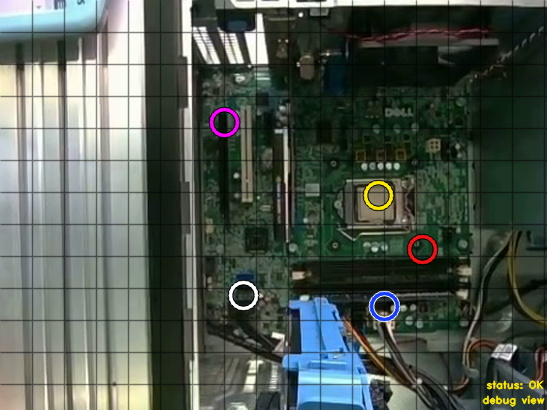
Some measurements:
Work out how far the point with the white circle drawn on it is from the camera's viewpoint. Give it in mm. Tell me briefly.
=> Roughly 434 millimeters from the viewpoint.
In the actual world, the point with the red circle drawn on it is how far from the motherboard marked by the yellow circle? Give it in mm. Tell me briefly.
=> Just about 65 millimeters.
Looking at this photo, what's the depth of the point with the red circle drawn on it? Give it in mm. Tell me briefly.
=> About 432 millimeters from the camera.
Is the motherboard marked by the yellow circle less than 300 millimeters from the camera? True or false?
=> False
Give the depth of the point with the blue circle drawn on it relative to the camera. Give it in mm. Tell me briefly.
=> Looks like 424 millimeters.
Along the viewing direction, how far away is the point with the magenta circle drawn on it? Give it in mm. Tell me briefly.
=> Roughly 433 millimeters from the viewpoint.
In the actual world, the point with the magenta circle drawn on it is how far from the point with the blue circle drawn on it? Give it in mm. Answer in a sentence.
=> That's roughly 218 millimeters.
